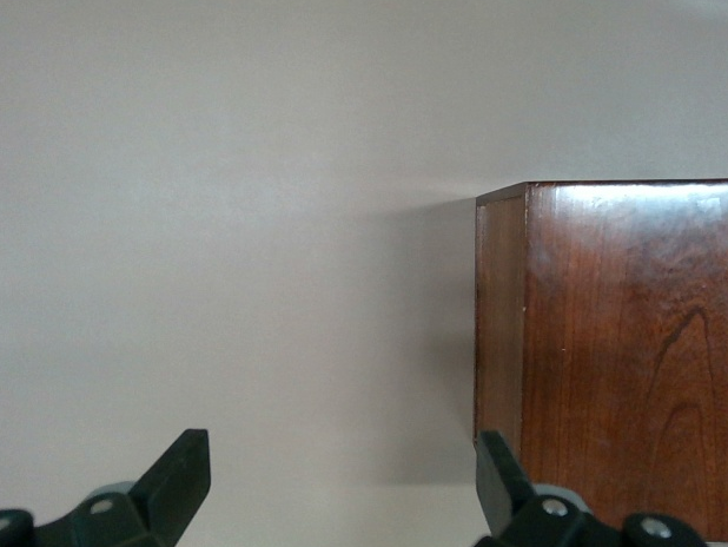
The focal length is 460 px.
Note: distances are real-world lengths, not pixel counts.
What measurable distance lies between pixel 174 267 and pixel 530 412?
48.8 cm

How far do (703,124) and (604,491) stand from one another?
48.6 cm

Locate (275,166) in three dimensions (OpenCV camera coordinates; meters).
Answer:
(-0.119, -0.143, 0.615)

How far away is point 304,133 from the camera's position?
61.0cm

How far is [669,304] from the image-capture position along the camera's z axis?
0.40 meters

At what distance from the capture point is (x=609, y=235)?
0.40 meters

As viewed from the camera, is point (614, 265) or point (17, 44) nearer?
point (614, 265)

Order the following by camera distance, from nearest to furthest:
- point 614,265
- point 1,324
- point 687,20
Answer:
point 614,265 < point 687,20 < point 1,324

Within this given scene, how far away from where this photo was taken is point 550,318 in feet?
1.34

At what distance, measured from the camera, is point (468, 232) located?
24.16 inches

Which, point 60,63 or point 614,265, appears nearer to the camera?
point 614,265

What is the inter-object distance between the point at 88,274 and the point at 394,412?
0.47 m

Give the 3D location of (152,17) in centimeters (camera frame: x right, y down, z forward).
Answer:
(-27.6, -33.5, 60.3)

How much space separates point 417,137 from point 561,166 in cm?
19.4

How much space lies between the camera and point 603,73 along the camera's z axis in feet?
1.93

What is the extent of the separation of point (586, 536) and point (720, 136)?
68.9 cm

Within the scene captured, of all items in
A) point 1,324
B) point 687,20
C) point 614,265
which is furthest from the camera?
point 1,324

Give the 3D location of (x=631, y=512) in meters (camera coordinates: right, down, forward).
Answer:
(0.256, 0.228, 0.424)

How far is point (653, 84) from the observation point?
23.13 inches

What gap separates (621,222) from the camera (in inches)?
15.68

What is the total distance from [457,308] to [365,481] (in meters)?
0.28

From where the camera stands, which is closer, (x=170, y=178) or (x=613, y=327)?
(x=613, y=327)

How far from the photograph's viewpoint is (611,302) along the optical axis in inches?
15.95
